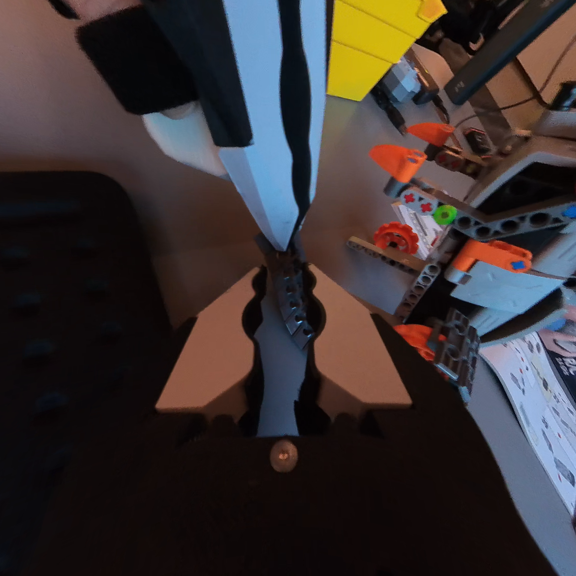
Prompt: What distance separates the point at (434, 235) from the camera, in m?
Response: around 0.290 metres

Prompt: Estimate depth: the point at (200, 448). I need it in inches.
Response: around 2.0 inches

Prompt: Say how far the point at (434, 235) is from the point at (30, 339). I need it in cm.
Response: around 35.0 centimetres

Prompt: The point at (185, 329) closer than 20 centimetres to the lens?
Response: yes

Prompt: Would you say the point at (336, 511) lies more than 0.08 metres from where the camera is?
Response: no

